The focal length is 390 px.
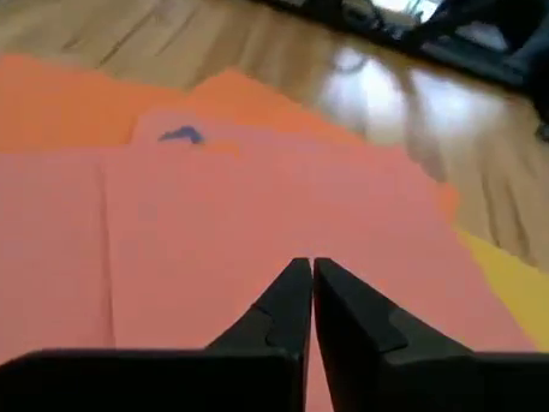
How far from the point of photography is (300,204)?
343 mm

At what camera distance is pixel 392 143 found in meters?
0.435

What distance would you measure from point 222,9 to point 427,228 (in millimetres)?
411

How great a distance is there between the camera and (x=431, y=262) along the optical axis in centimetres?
33.9

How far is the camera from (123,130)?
35.0 cm

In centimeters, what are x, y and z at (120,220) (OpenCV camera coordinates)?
(-11.4, 1.1, 28.8)

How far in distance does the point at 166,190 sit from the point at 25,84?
17.6cm

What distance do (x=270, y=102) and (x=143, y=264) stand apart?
0.238m

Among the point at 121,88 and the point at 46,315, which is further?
the point at 121,88

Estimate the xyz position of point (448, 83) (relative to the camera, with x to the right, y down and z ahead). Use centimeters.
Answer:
(25.9, -18.2, 57.6)

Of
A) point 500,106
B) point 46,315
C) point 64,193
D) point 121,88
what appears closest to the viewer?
point 46,315

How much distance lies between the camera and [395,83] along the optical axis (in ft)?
1.742

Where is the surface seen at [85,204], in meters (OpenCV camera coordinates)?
(-0.141, -0.001, 0.290)

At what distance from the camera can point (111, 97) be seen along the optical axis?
372 mm

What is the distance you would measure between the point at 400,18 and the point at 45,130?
53.2cm

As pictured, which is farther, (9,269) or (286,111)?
(286,111)

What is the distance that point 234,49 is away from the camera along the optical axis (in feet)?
1.586

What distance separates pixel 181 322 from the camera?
0.252 meters

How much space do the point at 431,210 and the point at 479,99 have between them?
0.292m

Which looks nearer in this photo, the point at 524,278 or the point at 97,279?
the point at 97,279

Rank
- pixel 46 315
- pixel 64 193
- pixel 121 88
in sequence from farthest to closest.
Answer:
1. pixel 121 88
2. pixel 64 193
3. pixel 46 315

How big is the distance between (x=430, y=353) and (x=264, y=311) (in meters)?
0.029

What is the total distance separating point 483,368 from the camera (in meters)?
0.034
